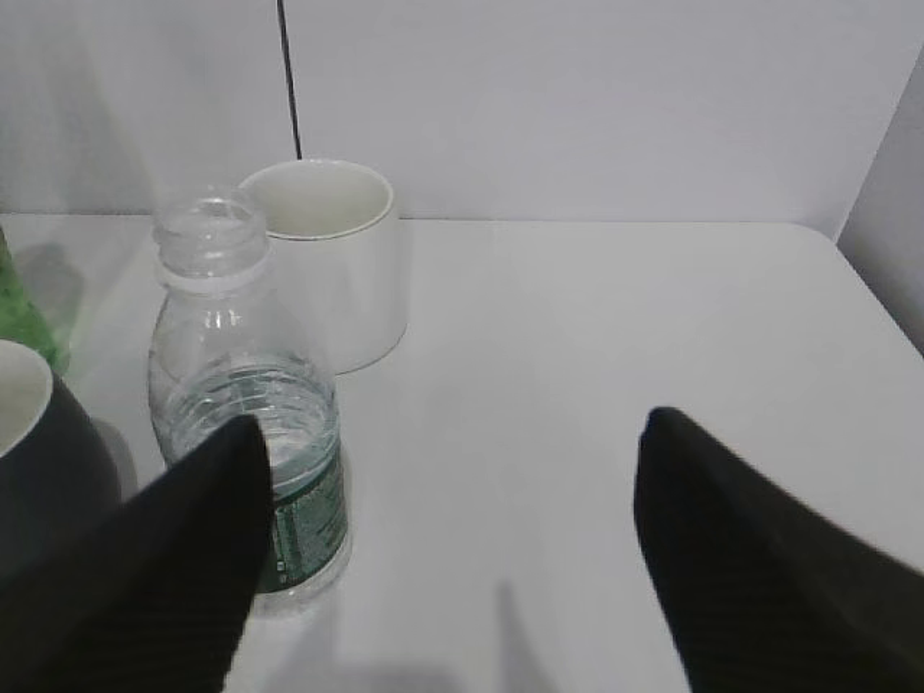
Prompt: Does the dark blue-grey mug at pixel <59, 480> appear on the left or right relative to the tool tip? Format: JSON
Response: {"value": "left"}

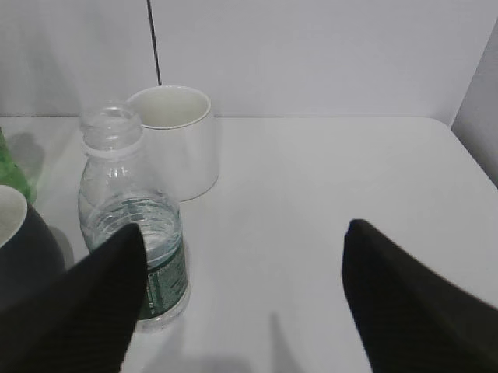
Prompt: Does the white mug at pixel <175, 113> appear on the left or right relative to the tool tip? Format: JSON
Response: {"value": "left"}

